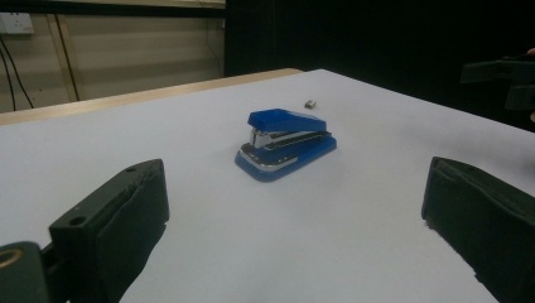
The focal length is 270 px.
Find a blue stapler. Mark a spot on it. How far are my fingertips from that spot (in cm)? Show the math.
Where the fingertips would meet: at (291, 169), depth ≈ 11.4 cm
Blue stapler: at (292, 140), depth ≈ 31.1 cm
Forward = object depth - fingertip depth = 31.1 - 11.4 = 19.7 cm
Right of the fingertips ≈ 1.8 cm
Down from the fingertips ≈ -2.0 cm
Distance = sqrt(forward^2 + right^2 + down^2) = sqrt(19.7^2 + 1.8^2 + (-2.0)^2) = 19.9 cm
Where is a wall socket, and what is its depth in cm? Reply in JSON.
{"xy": [15, 22], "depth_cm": 105.2}
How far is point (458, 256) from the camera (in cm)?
22.1
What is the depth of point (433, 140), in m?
0.412
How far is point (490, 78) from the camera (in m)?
0.344
